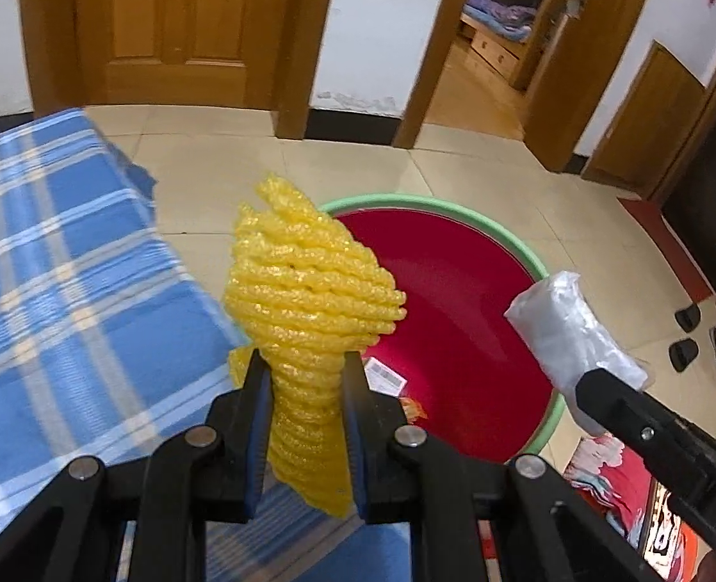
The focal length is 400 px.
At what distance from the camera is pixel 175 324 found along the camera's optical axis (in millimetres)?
181

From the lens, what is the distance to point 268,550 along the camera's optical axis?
13.1cm

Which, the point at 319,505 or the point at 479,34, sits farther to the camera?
the point at 479,34

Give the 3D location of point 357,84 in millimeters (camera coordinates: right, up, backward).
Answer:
(13, 689, -1195)

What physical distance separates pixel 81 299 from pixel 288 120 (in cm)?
122.0

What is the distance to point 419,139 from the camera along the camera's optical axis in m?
1.534

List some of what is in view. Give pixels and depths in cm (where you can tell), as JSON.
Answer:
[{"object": "yellow foam fruit net", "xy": [309, 299]}, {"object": "bin", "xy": [449, 280], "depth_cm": 36.7}]

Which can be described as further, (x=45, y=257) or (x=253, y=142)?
(x=253, y=142)

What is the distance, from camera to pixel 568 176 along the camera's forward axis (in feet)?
5.831

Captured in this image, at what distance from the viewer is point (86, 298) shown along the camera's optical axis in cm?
17.2

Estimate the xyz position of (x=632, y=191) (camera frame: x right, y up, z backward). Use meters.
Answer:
(1.739, 0.570, -1.965)

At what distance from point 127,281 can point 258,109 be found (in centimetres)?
139.6

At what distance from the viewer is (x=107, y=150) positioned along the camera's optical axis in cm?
25.4

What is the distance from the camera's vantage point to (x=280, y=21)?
1.111m

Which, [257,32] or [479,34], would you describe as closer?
[257,32]

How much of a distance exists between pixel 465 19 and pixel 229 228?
363.5 centimetres

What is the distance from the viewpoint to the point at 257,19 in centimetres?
108.6

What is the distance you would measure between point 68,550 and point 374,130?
1.453 meters
